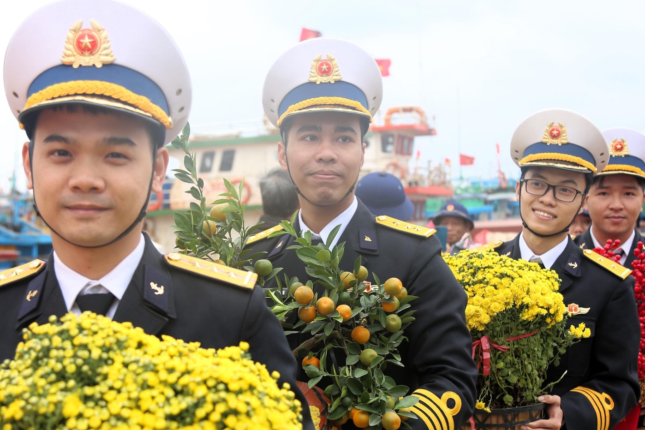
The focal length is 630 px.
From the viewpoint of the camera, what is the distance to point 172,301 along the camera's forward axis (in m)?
1.55

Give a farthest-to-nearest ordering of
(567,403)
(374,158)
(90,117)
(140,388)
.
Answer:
(374,158)
(567,403)
(90,117)
(140,388)

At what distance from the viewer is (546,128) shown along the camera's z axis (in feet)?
9.92

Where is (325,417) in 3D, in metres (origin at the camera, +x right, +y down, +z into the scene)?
(0.01, 0.61, 1.88)

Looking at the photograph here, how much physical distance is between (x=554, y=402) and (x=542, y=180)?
106 centimetres

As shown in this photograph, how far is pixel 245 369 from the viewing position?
3.73 ft

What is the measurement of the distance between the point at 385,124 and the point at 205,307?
2782cm

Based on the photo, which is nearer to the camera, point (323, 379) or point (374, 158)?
point (323, 379)

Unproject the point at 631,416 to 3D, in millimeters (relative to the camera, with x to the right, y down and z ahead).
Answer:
(1420, 926, 2824)

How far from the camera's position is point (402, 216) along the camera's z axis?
16.9ft

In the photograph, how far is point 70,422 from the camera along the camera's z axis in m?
0.97

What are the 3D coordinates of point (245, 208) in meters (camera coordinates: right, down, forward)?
(-0.27, -0.02, 2.19)

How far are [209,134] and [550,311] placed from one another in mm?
28696

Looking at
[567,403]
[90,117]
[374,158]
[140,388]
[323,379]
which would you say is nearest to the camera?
[140,388]

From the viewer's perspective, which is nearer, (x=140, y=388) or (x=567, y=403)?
(x=140, y=388)

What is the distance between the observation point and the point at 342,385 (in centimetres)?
186

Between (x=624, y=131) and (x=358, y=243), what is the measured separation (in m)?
2.40

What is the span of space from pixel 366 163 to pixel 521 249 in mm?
26086

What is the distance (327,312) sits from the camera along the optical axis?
1.81 meters

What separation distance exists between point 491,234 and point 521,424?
1085 centimetres

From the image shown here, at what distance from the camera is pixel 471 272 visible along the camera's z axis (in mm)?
2487

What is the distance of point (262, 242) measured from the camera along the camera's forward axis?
2.46 m

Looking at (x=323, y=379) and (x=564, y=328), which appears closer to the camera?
(x=323, y=379)
